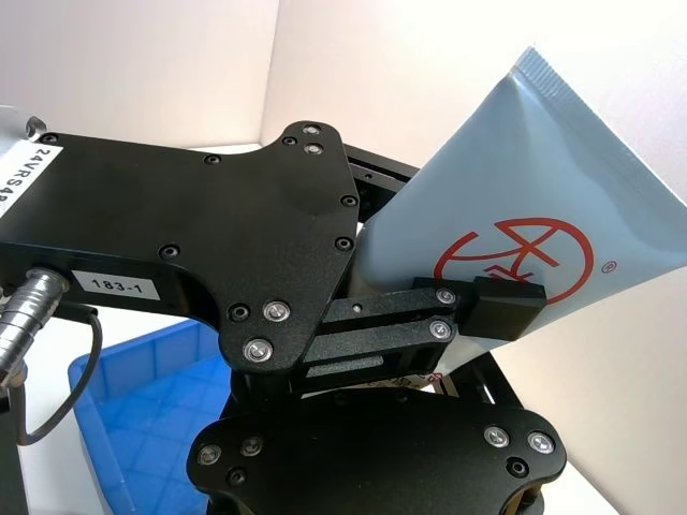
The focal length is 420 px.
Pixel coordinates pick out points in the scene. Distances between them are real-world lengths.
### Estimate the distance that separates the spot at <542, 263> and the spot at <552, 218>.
0.013 metres

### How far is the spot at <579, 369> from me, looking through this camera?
0.454 metres

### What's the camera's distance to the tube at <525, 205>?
0.099 metres

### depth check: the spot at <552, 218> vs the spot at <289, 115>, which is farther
The spot at <289, 115>

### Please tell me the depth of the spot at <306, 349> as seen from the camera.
0.088 metres

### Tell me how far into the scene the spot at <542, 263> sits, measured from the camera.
0.107 metres

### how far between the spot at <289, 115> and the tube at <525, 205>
0.811 metres

